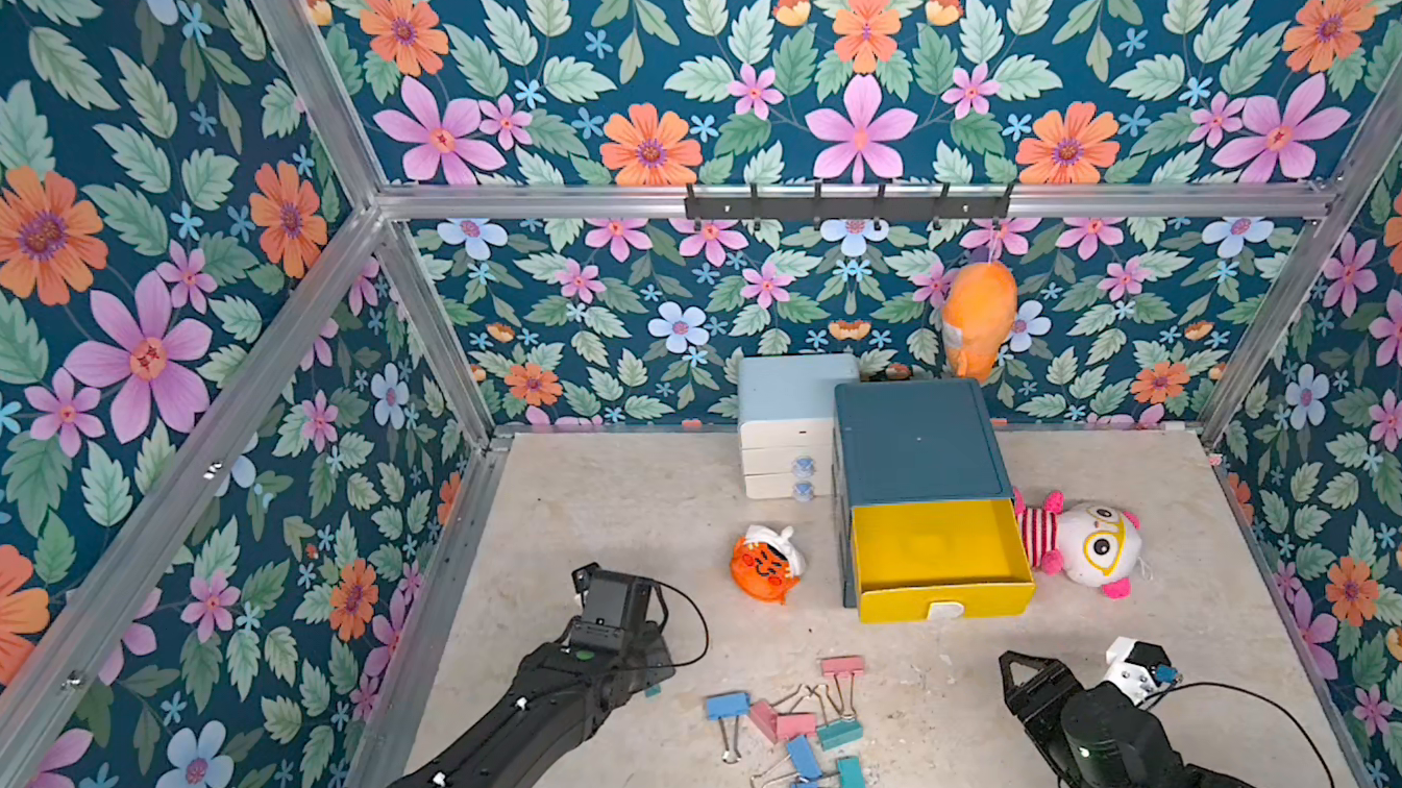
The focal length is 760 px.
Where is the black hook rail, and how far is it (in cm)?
(943, 204), 94.1 cm
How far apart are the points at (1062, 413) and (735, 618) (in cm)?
64.3
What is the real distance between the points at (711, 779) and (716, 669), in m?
0.143
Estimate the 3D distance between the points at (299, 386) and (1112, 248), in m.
1.018
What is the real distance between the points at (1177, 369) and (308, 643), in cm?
124.4
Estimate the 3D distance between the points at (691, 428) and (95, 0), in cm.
80.8
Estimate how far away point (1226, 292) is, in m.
1.074
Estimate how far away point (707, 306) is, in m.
1.094
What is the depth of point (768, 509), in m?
1.126
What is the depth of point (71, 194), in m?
0.589
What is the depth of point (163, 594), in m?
0.681
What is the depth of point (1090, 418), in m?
1.260
